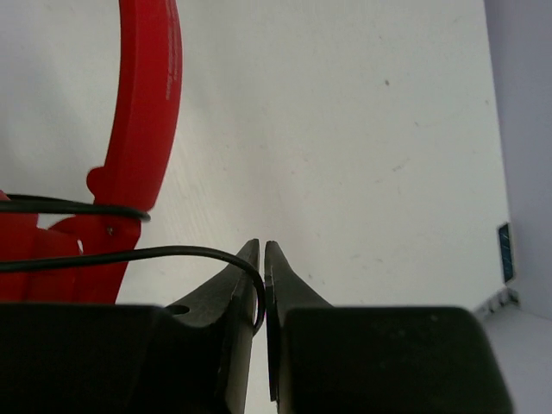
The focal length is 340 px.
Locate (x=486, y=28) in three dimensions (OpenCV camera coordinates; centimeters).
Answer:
(31.8, -27.7, 50.5)

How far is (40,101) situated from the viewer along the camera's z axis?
279 mm

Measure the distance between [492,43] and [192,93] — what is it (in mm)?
473

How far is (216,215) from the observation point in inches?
13.87

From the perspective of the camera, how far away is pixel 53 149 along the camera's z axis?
11.23 inches

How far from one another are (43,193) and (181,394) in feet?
1.00

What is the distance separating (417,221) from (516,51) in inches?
11.39

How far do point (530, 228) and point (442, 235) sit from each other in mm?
182

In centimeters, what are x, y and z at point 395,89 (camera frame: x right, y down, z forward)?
(15.6, -16.1, 44.0)

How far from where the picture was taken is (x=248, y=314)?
0.11 metres

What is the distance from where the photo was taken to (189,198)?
1.110 feet

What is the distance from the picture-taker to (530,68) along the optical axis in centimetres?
48.1

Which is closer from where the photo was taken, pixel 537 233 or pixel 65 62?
pixel 65 62

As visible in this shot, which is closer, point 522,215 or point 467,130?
point 467,130

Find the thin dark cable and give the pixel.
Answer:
[129,254]

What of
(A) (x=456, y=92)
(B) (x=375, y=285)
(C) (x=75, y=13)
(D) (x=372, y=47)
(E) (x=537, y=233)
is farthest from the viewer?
(E) (x=537, y=233)

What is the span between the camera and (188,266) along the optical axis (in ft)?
1.13

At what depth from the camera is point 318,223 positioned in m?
0.41
